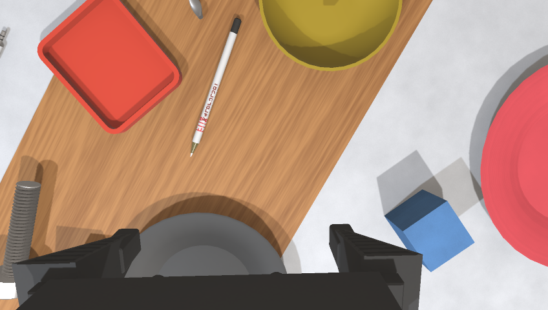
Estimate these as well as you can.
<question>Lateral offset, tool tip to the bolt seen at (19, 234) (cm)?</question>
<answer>Left: 21.6cm</answer>
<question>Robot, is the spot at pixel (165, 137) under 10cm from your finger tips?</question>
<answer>No</answer>
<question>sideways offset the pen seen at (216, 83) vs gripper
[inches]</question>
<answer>Left: 1.3in</answer>
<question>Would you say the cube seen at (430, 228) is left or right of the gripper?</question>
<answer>Right</answer>
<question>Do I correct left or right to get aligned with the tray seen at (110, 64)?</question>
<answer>Left</answer>
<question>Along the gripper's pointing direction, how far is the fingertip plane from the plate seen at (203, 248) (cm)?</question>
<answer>~17.9cm</answer>
